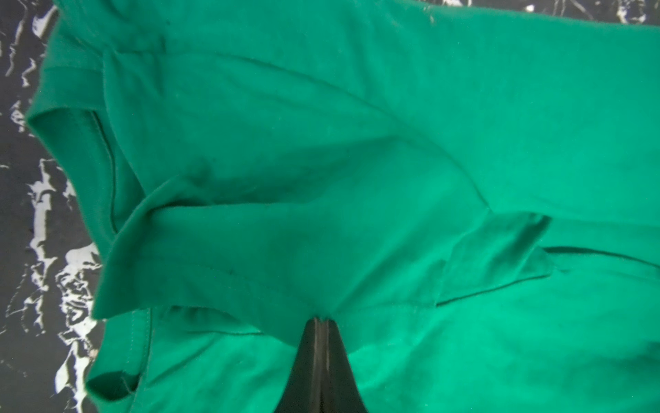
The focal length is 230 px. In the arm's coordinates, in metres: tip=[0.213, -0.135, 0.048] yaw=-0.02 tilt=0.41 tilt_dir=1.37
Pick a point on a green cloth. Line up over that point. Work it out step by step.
Green cloth: pixel (390, 167)
Going straight down, the gripper lands at: (319, 298)
Gap right in the picture ≈ 0.035 m
Gap up in the picture ≈ 0.066 m
Picture right, in the arm's axes = (cos(yaw), sin(yaw)) = (cos(-0.02), sin(-0.02)) = (1.000, -0.020)
Picture up, in the arm's axes = (-sin(yaw), cos(yaw)) = (0.020, 1.000)
Move = gap right · picture right + gap up · picture up = 0.035 · (1.000, -0.020) + 0.066 · (0.020, 1.000) = (0.036, 0.065) m
New position = tip + move = (0.213, -0.135) + (0.036, 0.065) = (0.249, -0.070) m
Length of the move = √(0.036² + 0.065²) = 0.074 m
Already lined up (within 0.02 m)? 0.074 ≥ 0.02, so no
